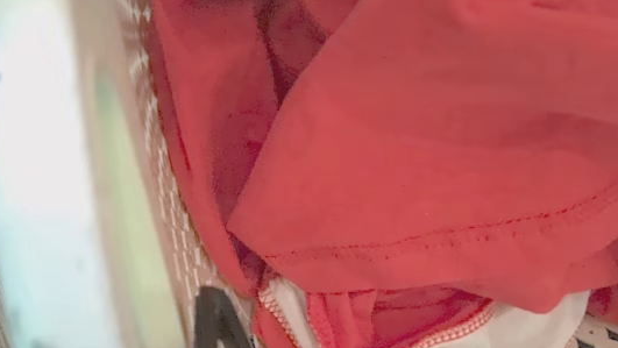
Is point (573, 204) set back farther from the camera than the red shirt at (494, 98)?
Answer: Yes.
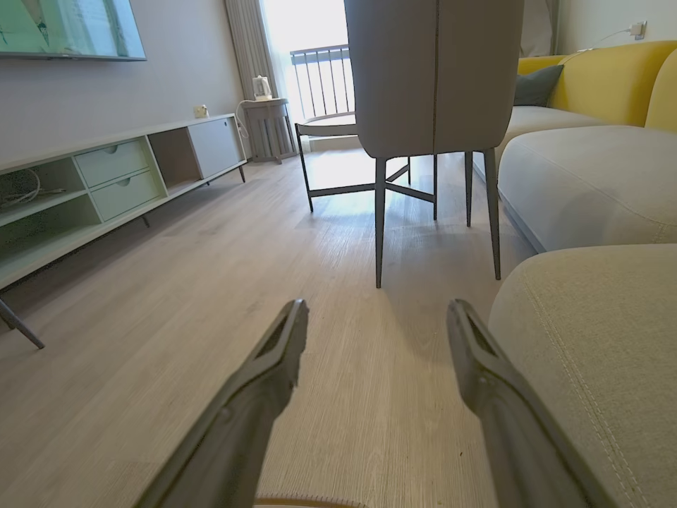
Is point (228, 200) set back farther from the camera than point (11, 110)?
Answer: Yes.
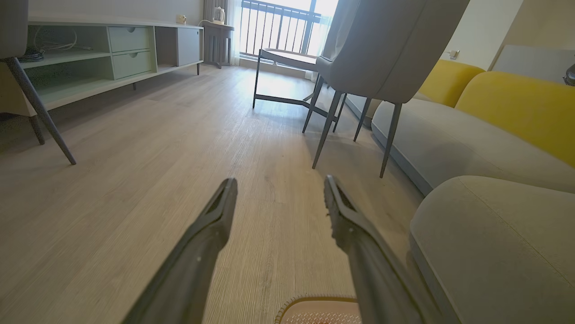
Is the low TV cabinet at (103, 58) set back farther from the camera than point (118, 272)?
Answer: Yes.
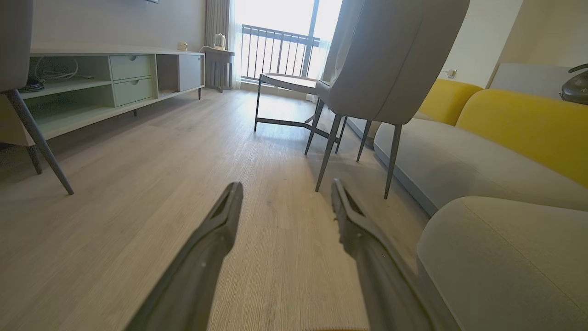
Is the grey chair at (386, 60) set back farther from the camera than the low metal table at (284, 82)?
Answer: No.
